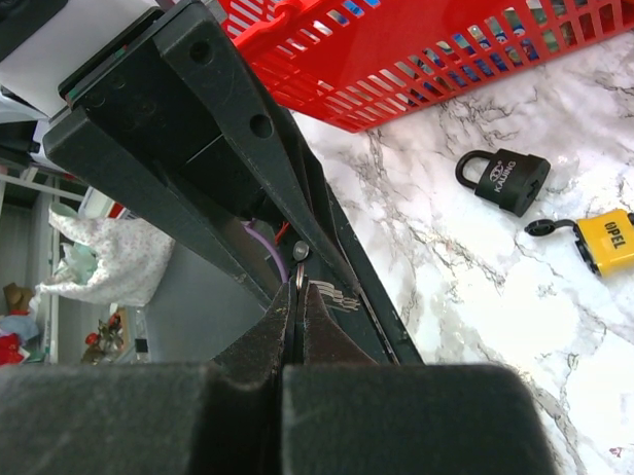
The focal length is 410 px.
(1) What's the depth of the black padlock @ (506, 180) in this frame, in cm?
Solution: About 37.9 cm
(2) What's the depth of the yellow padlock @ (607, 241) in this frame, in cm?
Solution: About 31.3 cm
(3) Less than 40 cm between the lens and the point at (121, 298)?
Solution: No
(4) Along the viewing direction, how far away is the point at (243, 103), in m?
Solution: About 0.149 m
